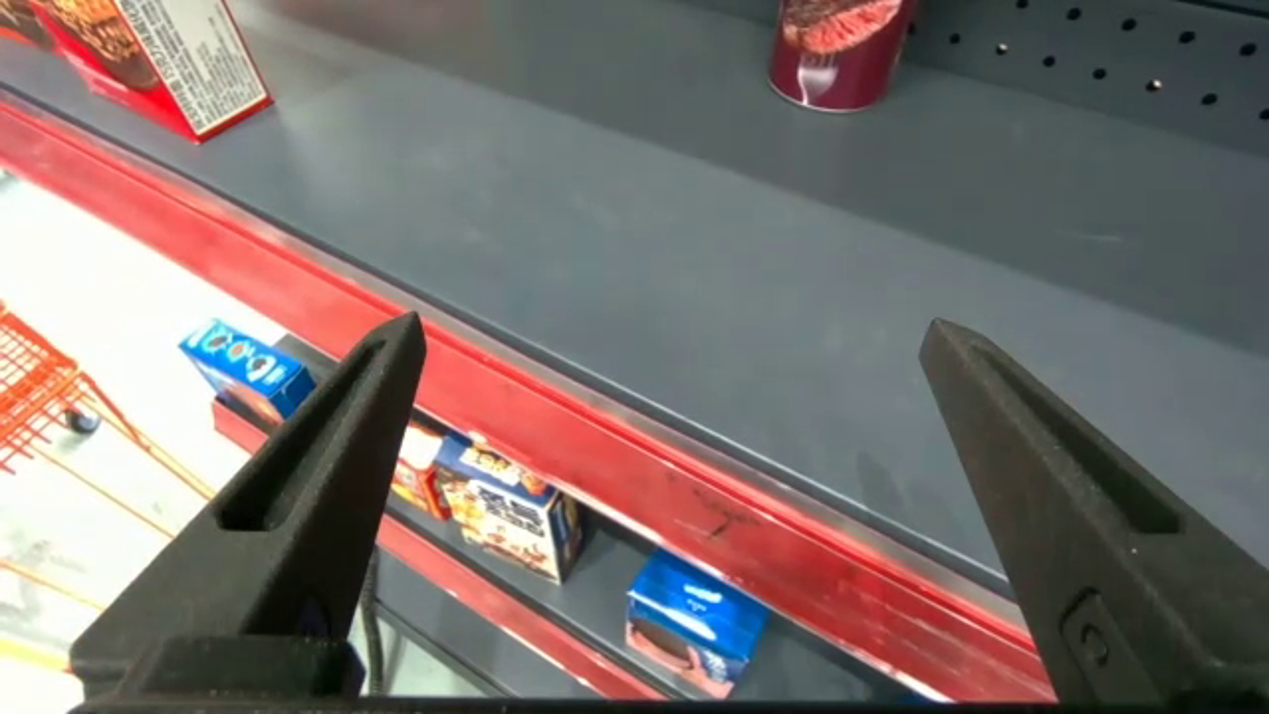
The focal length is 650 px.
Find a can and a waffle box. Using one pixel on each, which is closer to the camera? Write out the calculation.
Can: pixel (839, 36), depth ≈ 34.3 cm
Waffle box: pixel (518, 516), depth ≈ 55.9 cm
Compare the depths: 34.3 < 55.9
Closer to the camera: can
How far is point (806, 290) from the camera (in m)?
0.294
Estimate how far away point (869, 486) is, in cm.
23.7
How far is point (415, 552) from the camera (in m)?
0.656
